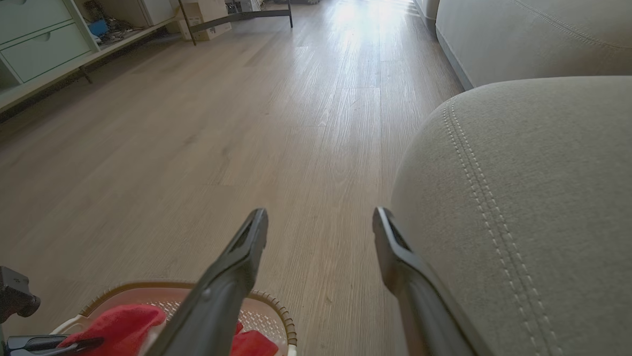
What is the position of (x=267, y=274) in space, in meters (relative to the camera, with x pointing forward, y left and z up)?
(0.526, 0.096, -0.189)

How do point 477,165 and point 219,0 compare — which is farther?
point 219,0

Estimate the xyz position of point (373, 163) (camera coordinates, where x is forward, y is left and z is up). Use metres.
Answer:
(0.738, -0.159, 0.041)

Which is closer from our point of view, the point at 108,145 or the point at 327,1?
the point at 108,145

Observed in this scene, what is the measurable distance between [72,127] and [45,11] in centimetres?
55.5

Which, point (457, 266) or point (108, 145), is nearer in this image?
point (457, 266)

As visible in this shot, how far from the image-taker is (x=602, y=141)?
0.550 feet

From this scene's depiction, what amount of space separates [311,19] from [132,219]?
2.051m

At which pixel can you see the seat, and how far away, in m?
[553,205], 0.152 m

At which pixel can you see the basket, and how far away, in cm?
(276,310), 33.3 cm

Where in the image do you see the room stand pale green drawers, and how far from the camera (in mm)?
(30, 28), 1089 mm

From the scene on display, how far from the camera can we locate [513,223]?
0.159 m

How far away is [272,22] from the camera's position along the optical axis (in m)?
2.189

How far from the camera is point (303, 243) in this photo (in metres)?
0.568

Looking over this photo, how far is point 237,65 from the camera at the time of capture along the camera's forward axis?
1.489 meters

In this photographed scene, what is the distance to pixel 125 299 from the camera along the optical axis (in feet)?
1.134

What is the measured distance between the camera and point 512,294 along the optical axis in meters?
0.137

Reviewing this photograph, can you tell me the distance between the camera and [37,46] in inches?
44.43

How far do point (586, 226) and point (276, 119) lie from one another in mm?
927

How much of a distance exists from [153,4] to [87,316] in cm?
205.7
